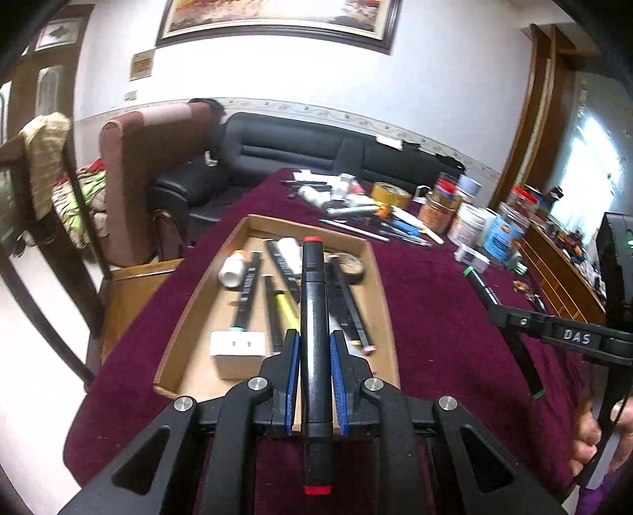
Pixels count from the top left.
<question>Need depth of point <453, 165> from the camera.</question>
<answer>From the lens, point <453, 165> is about 1434 millimetres away.</answer>
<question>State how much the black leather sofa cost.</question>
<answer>I can't tell the sofa's price from a photo.</answer>
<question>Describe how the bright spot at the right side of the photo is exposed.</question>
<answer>Overexposed, with glare</answer>
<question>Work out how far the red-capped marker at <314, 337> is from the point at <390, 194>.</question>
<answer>The direct distance between the red-capped marker at <314, 337> and the point at <390, 194> works out to 588 millimetres.</answer>
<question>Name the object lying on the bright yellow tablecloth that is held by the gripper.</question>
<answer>The cloth is maroon, not yellow; a black marker.</answer>
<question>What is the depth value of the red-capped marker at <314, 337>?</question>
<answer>The estimated depth of the red-capped marker at <314, 337> from the camera is 118 millimetres.</answer>
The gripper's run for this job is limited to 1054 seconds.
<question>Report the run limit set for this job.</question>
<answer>1054 seconds</answer>
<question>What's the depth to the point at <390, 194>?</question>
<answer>The camera sees the point at <390, 194> at a depth of 610 millimetres.</answer>
